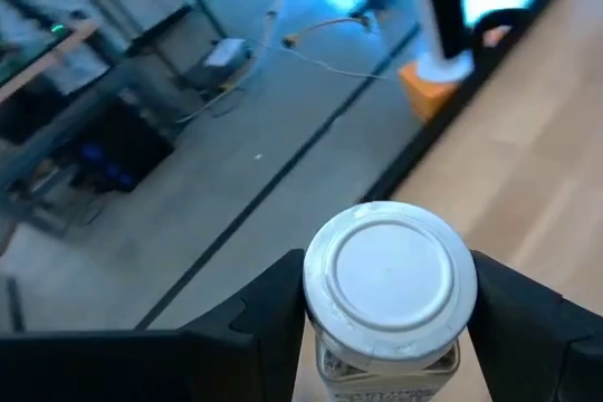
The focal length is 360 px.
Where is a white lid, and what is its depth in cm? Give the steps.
Location: (390, 273)
Edge pixels: (305, 287), (476, 287)
Apparent size = 476 - 305 = 171 px
True size ~ 4.2 cm
Depth = focal length * true size / apparent size = 360 * 4.2 / 171 = 8.8 cm
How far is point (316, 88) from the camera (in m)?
2.374
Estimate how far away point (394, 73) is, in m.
2.139
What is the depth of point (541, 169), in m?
0.367
